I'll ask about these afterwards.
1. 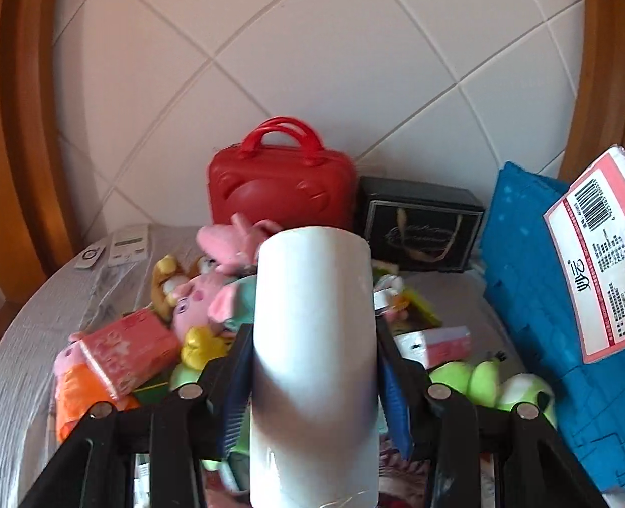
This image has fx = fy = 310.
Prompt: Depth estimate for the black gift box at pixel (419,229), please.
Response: About 61.5cm from the camera.

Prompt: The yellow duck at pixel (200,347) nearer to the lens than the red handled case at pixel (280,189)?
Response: Yes

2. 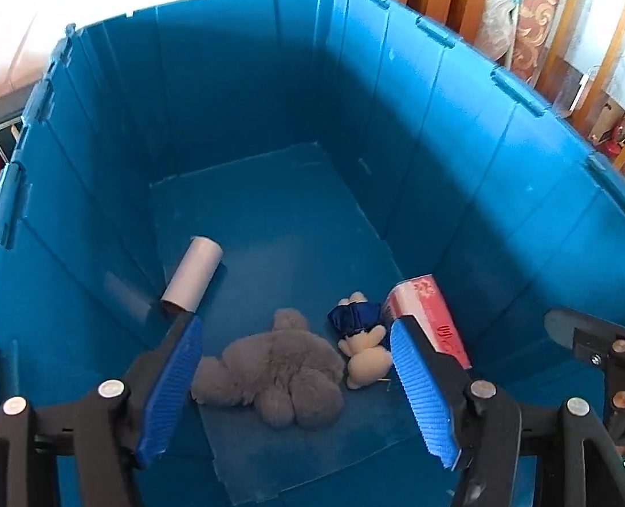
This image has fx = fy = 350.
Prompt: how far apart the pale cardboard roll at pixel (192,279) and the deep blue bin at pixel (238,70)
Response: Just about 30.3cm.

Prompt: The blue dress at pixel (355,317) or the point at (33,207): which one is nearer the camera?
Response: The point at (33,207) is in front.

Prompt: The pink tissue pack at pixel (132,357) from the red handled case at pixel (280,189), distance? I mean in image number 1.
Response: 37.2cm

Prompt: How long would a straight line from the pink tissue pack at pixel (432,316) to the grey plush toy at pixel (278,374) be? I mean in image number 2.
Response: I get 16.6cm.

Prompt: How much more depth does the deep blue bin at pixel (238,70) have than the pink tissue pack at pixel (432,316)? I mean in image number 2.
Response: 11.2cm farther.

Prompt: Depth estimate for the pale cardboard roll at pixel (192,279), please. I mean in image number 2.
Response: The pale cardboard roll at pixel (192,279) sits about 40.6cm away.

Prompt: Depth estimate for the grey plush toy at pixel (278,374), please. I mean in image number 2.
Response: 33.8cm from the camera.

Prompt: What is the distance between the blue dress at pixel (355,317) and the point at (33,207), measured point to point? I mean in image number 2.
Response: Around 33.3cm, point to point.

